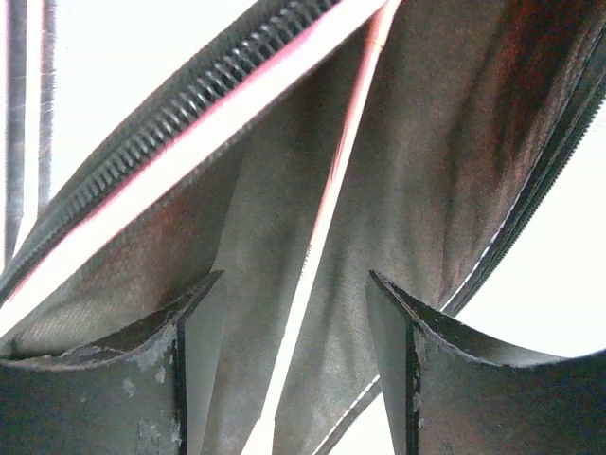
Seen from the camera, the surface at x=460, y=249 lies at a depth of 0.236m.
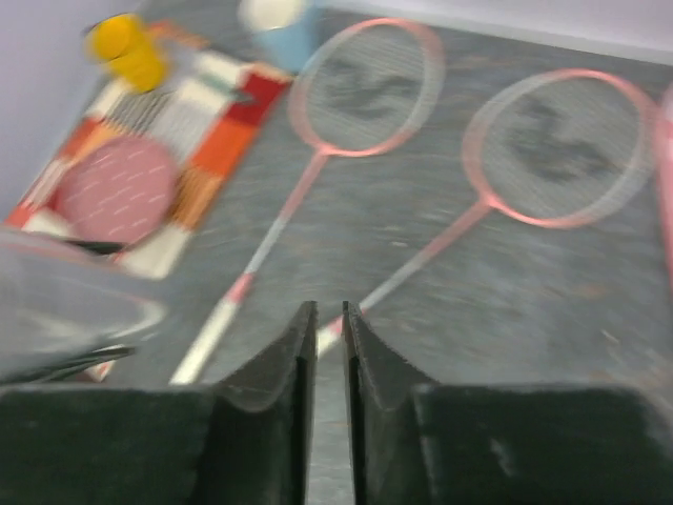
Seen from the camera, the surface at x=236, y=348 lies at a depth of 0.553m.
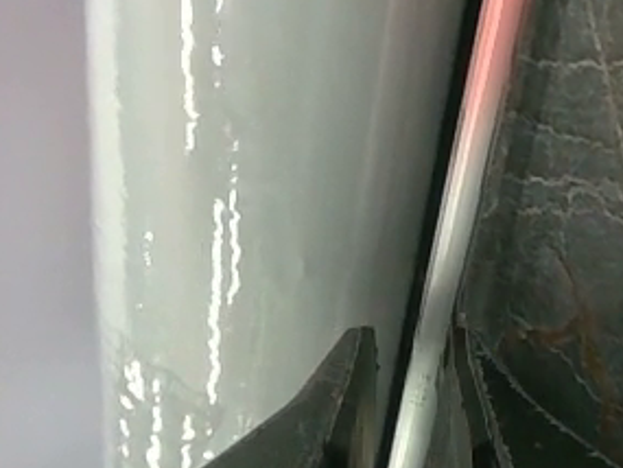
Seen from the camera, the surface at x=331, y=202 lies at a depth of 0.157m.
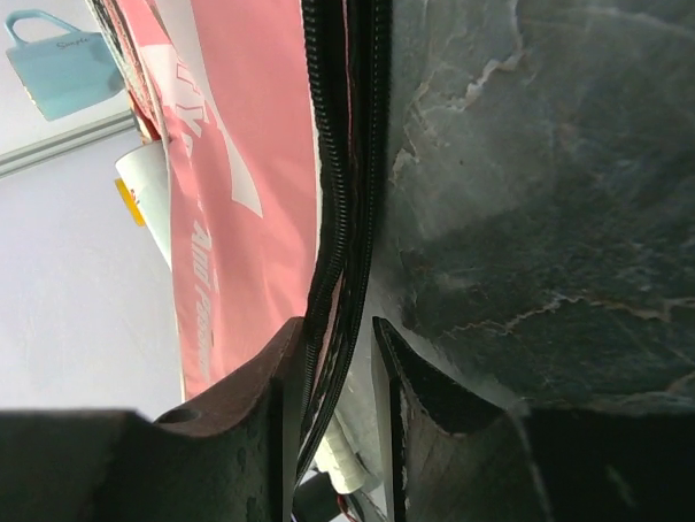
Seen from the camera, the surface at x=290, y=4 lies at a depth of 0.104m.
